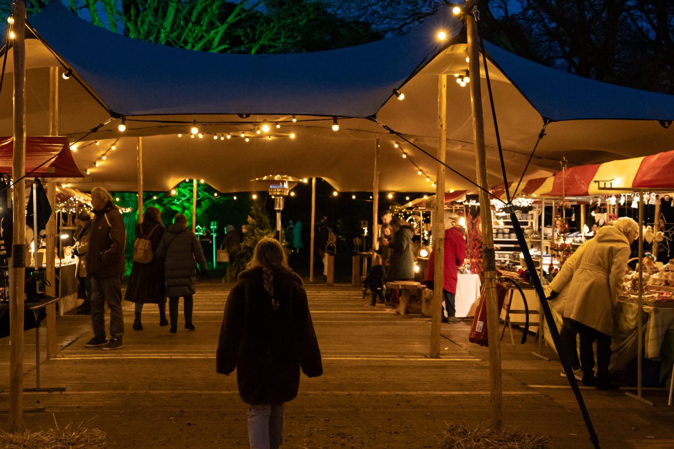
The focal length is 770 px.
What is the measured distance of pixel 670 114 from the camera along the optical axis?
669cm

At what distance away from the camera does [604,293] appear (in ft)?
22.9

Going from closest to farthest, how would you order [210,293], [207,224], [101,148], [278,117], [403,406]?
1. [403,406]
2. [278,117]
3. [101,148]
4. [210,293]
5. [207,224]

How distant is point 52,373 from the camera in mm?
7127

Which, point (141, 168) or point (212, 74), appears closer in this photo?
point (212, 74)

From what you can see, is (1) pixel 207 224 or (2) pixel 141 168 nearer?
(2) pixel 141 168

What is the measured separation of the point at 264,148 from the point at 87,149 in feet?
9.81

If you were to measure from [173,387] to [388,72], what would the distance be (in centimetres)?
328

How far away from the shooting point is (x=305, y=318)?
440 cm

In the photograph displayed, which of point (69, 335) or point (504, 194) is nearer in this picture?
point (69, 335)

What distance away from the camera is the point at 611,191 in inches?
283

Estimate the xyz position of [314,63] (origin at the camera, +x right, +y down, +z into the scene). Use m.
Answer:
(-0.21, -1.45, 6.91)

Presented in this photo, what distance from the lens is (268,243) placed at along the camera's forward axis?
4.46 metres

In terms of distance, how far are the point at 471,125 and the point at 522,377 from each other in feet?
11.4

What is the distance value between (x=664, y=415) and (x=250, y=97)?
407 centimetres

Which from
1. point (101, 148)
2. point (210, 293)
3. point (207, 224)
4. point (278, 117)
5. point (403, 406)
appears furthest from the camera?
point (207, 224)

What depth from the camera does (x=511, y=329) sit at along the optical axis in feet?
31.7

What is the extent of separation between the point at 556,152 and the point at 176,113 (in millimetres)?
5727

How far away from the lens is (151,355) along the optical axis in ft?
26.6

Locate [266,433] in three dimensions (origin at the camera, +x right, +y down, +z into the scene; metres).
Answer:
(-0.40, 1.18, 4.34)

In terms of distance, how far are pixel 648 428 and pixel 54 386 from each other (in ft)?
15.6

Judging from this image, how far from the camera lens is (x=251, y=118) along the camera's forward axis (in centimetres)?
858

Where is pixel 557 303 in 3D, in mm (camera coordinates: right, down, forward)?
(2138, 765, 7666)
